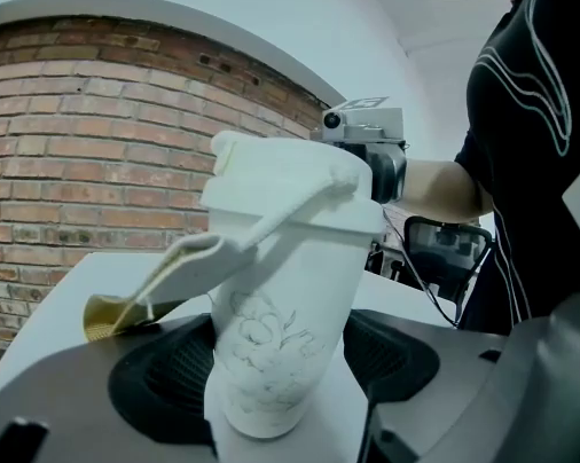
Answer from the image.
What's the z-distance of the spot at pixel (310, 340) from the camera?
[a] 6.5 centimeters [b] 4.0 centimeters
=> a
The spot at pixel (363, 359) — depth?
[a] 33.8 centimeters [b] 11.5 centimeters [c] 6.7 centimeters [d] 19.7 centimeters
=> c
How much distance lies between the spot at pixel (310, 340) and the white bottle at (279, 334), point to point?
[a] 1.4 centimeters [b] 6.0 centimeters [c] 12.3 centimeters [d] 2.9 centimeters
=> a
